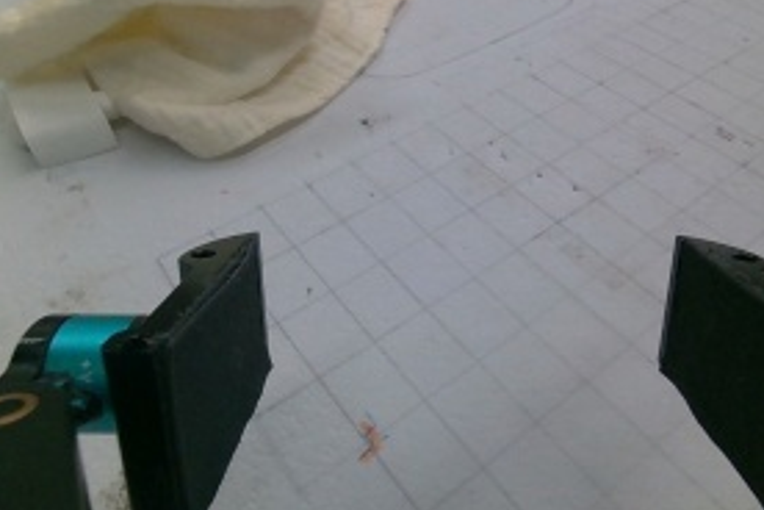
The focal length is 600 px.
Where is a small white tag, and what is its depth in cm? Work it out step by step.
Pixel: (59, 123)
Edge pixels: (52, 84), (70, 163)
Span in pixels = √((70 − 52)² + (163 − 84)²) = 81 px
Actual span ≈ 3.3 cm
Distance from the camera = focal length × actual span ÷ span in pixels = 600 × 3.3 ÷ 81 = 24.4 cm
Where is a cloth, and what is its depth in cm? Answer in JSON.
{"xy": [186, 29], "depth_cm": 23.7}
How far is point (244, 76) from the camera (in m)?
0.249
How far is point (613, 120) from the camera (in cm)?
25.2
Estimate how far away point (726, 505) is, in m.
0.147
